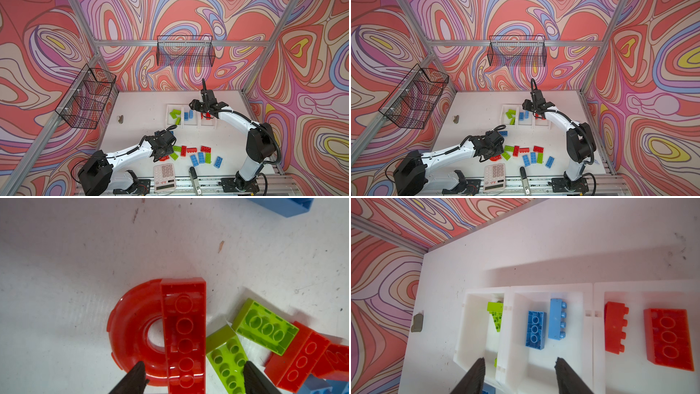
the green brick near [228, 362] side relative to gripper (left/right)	right
